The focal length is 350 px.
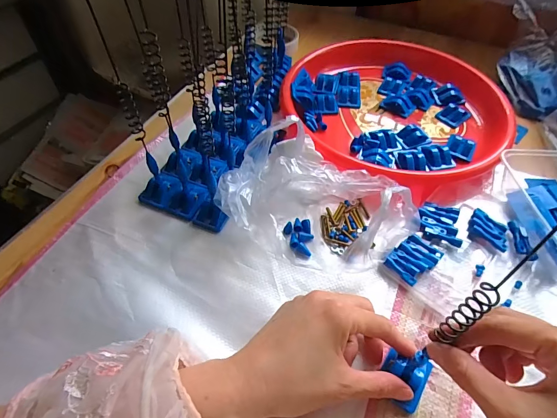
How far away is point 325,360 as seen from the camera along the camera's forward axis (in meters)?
0.237

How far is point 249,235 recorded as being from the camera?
1.142 feet

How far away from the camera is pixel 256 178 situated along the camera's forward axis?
0.351 m

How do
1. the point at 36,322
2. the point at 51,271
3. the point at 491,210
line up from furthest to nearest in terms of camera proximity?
the point at 491,210 → the point at 51,271 → the point at 36,322

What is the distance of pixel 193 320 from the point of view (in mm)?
302

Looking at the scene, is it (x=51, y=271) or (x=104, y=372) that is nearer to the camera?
(x=104, y=372)

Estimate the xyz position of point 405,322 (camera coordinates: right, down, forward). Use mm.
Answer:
(113, 102, 310)

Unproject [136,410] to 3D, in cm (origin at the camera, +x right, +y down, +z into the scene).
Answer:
(-7.8, 11.0, 18.9)

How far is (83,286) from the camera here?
12.42 inches

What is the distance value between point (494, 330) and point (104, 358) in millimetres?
238

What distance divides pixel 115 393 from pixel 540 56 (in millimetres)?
657

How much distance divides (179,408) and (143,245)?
188mm

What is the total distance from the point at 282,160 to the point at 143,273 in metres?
0.178

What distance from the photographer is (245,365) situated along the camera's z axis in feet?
0.778

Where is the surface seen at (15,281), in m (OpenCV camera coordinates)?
(-0.248, 0.068, 0.326)

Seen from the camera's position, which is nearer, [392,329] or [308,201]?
[392,329]

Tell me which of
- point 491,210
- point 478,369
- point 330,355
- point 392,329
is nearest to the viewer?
point 478,369

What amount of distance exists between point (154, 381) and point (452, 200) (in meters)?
0.352

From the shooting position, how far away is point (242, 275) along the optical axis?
1.098 ft

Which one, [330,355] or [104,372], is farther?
[330,355]

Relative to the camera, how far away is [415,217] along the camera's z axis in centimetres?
35.4

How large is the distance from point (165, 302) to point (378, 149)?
0.988 ft

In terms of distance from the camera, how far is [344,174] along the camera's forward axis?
0.354m
